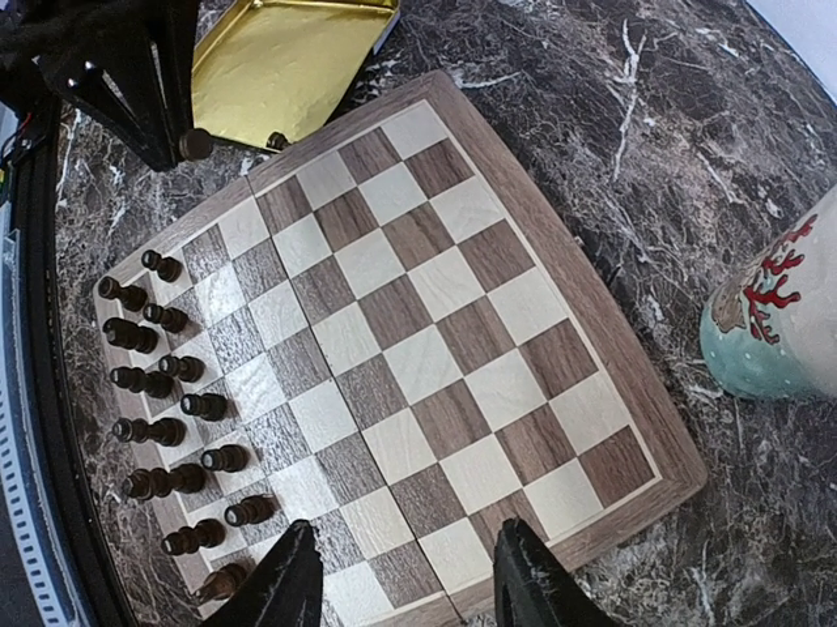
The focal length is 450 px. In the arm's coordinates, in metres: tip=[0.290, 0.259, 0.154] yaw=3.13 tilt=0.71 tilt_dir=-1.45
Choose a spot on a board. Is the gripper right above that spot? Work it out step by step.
Board: pixel (434, 375)
Where the gripper would land: (438, 483)
Offset right in the picture ≈ -0.002 m
Offset up in the picture ≈ 0.053 m
Picture right, in the arm's axes = (cos(yaw), sin(yaw)) = (cos(3.13), sin(3.13)) = (-1.000, 0.012)
Picture up, in the arm's axes = (-sin(yaw), cos(yaw)) = (-0.012, -1.000)
Move = offset right * picture right + offset up * picture up = -0.002 * (-1.000, 0.012) + 0.053 * (-0.012, -1.000) = (0.001, -0.053) m
Goal = tip + move = (0.290, 0.259) + (0.001, -0.053) = (0.291, 0.206) m
Distance to move = sqrt(0.001^2 + (-0.053)^2) = 0.053 m
Lined up (within 0.02 m)? 0.053 >= 0.02, so no
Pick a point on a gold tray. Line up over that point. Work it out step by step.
Gold tray: pixel (277, 64)
Where the gripper would land: (438, 483)
Offset right in the picture ≈ -0.123 m
Offset up in the picture ≈ 0.307 m
Picture right, in the arm's axes = (cos(yaw), sin(yaw)) = (cos(3.13), sin(3.13)) = (-1.000, 0.012)
Picture up, in the arm's axes = (-sin(yaw), cos(yaw)) = (-0.012, -1.000)
Move = offset right * picture right + offset up * picture up = -0.123 * (-1.000, 0.012) + 0.307 * (-0.012, -1.000) = (0.119, -0.308) m
Goal = tip + move = (0.290, 0.259) + (0.119, -0.308) = (0.409, -0.049) m
Distance to move = sqrt(0.119^2 + (-0.308)^2) = 0.330 m
Lined up before the move (within 0.02 m)? 0.330 >= 0.02, so no
